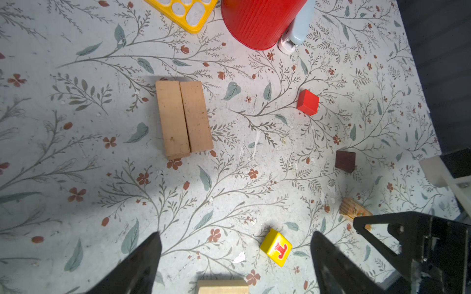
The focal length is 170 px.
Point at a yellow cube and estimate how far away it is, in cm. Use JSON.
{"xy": [275, 246], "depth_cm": 20.9}
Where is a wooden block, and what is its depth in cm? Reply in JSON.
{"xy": [198, 129], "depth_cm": 18.3}
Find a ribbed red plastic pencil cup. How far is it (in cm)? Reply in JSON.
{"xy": [257, 20], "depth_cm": 21.7}
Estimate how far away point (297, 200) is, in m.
0.254
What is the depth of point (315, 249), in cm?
8.9
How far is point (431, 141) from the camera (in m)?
0.426
